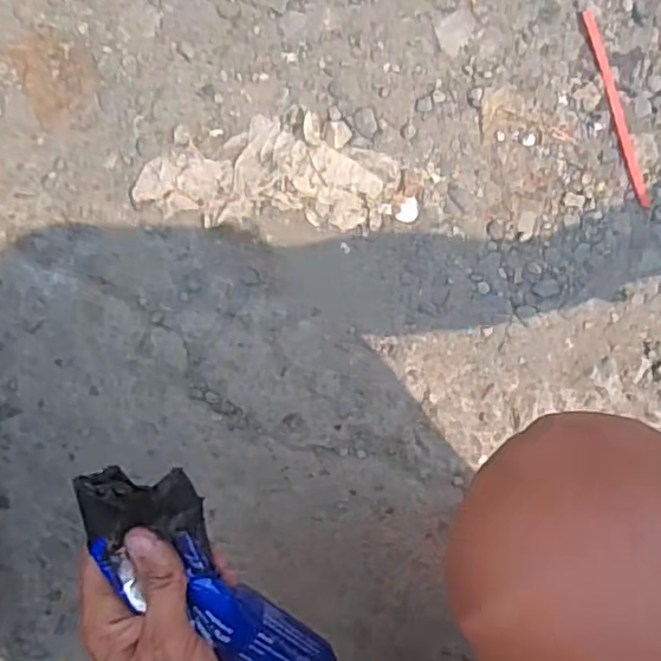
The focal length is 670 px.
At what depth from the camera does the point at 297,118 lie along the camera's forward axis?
0.697m

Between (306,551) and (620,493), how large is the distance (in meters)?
0.486

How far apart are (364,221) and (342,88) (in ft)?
0.427

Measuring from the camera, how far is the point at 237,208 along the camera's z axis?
703 millimetres

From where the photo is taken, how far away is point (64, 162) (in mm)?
711

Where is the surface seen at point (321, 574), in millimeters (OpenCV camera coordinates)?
(-9, 257, 684)

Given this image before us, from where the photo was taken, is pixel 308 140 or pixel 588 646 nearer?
pixel 588 646

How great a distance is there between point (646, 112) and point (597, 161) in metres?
0.066

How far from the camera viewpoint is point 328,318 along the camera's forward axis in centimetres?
70.2

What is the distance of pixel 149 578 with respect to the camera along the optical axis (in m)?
0.338

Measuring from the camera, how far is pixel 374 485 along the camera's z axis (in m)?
0.686

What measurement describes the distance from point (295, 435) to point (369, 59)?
379mm

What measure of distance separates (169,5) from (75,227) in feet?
0.763

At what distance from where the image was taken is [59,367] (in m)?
0.686

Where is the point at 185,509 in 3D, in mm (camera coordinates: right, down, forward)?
(-71, 89, 331)

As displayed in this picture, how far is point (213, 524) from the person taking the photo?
2.244 ft

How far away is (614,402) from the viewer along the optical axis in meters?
0.685

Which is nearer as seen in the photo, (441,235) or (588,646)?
(588,646)

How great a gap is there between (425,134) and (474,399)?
0.271 metres

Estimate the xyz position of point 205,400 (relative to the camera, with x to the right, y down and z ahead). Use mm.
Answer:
(-125, 74, 692)

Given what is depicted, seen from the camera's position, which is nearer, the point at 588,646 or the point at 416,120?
the point at 588,646
